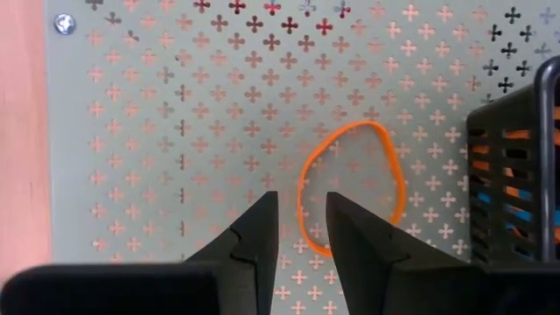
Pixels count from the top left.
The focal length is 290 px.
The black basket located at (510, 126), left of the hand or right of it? right
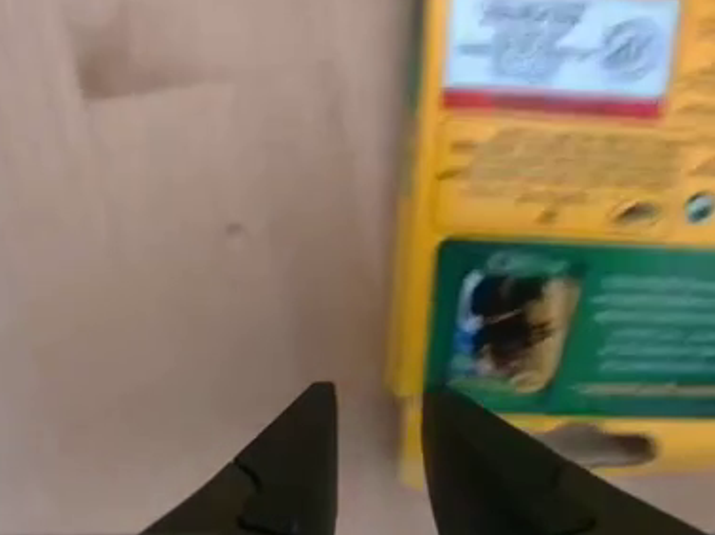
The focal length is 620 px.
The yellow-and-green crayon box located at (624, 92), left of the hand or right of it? right
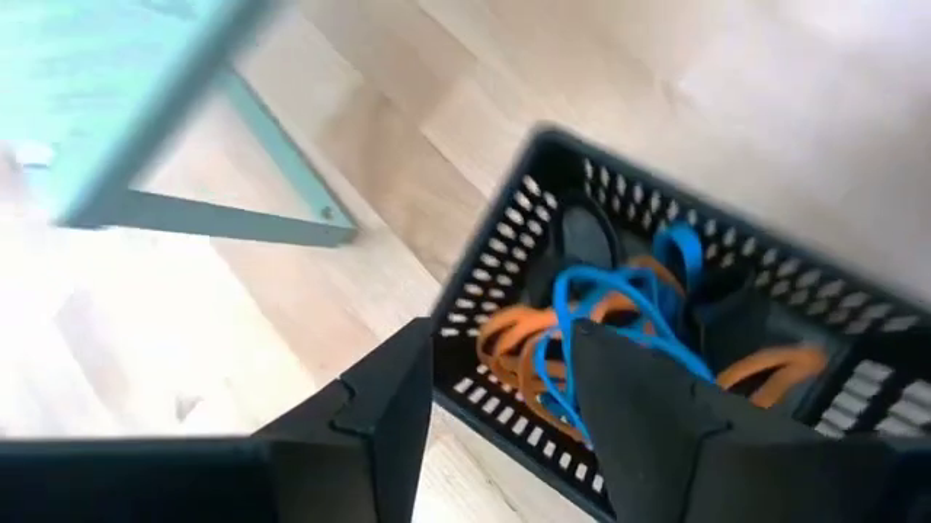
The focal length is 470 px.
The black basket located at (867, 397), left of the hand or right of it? right
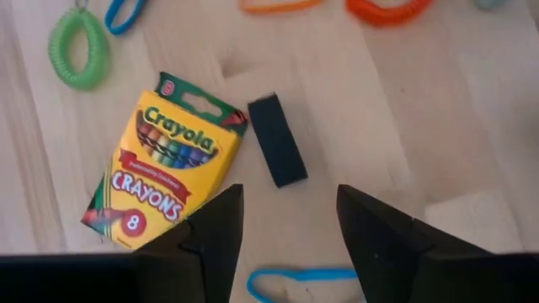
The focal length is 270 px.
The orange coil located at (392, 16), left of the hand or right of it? right
